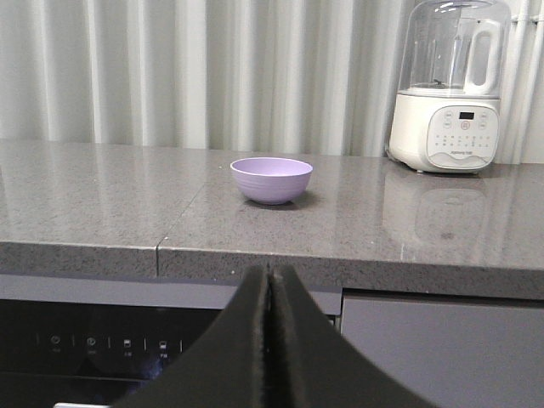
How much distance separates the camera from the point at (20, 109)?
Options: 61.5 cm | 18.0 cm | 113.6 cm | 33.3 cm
113.6 cm
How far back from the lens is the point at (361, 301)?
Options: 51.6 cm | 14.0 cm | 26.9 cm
51.6 cm
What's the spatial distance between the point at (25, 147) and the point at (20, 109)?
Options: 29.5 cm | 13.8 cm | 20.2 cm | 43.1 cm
20.2 cm
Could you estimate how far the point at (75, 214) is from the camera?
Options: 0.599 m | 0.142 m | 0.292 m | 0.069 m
0.599 m
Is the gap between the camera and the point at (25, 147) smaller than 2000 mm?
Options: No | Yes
Yes
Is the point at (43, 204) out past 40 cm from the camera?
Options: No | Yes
Yes
